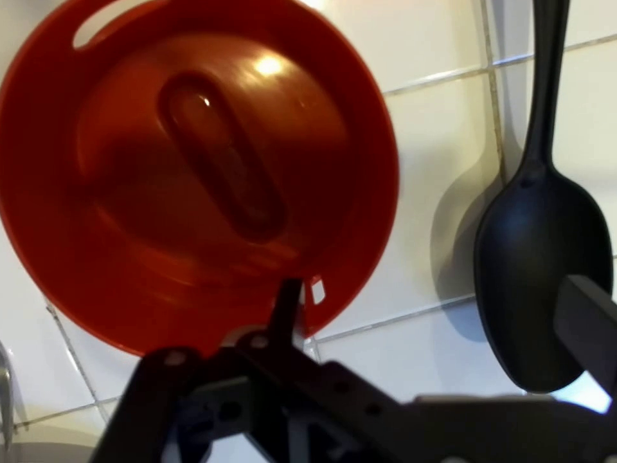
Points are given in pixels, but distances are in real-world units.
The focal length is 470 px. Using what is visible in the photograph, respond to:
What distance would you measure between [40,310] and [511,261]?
219mm

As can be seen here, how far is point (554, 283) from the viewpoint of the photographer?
0.216 metres

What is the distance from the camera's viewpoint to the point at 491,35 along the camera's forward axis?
204 millimetres

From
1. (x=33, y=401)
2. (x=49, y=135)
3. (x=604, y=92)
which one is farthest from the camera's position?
(x=33, y=401)

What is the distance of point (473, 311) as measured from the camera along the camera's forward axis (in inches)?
9.63

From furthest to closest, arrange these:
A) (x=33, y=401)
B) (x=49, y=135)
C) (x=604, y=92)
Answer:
(x=33, y=401)
(x=604, y=92)
(x=49, y=135)

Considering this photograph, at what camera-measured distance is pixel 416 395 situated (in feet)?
0.843

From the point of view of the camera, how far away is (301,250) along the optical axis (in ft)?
0.736

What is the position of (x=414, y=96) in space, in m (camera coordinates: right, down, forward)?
(0.048, -0.061, 0.210)

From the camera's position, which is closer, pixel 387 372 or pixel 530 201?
pixel 530 201

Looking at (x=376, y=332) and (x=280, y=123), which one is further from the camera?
(x=376, y=332)

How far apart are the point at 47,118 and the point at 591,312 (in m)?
0.201

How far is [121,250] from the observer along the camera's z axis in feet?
0.711

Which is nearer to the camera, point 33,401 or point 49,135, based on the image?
point 49,135

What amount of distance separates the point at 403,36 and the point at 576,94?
0.291 feet

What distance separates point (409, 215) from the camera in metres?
0.226

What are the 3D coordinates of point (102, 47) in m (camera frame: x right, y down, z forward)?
(-0.078, -0.070, 0.188)

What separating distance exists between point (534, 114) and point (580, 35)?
53 mm

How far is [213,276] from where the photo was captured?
22.6 cm

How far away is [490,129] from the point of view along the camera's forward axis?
0.217 meters

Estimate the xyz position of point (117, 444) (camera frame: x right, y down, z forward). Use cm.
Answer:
(-3.3, 3.8, 8.6)

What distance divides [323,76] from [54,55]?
0.099 m

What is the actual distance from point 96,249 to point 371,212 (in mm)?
119
